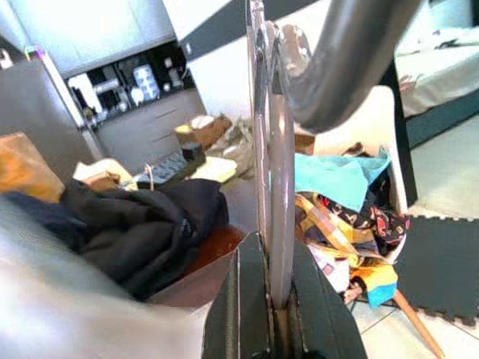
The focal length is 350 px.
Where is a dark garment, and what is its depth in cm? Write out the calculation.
Position in the image: (149, 257)
Edge pixels: (143, 190), (144, 299)
Size in pixels = √((144 - 143)² + (299 - 190)²) = 109 px
True size ≈ 17.4 cm
Depth = focal length × true size / size in pixels = 350 × 17.4 / 109 = 55.9 cm
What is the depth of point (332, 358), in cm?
6.2
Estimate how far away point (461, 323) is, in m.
1.12
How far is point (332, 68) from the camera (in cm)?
4.8
